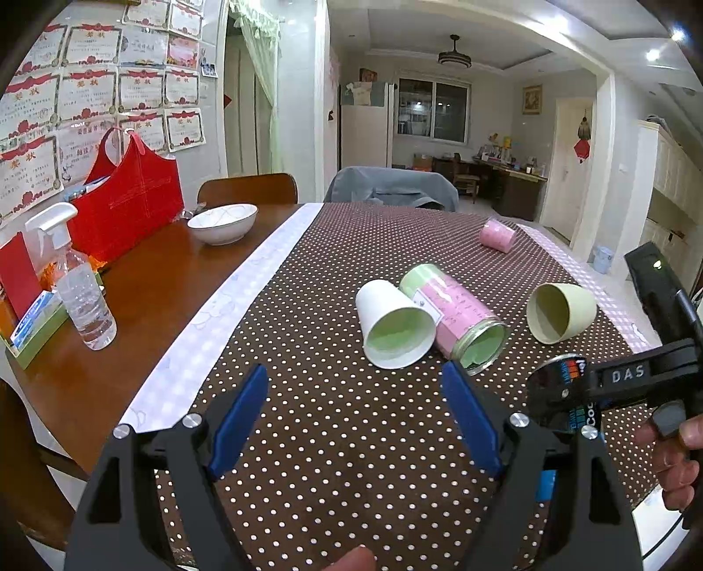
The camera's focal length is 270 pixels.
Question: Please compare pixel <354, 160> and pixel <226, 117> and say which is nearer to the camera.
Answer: Pixel <226, 117>

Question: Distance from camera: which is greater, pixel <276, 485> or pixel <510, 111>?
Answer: Pixel <510, 111>

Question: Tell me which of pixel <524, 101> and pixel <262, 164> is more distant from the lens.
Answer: Pixel <524, 101>

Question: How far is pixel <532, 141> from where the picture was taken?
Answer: 3.13m

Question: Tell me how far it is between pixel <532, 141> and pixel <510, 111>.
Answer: 1.02m

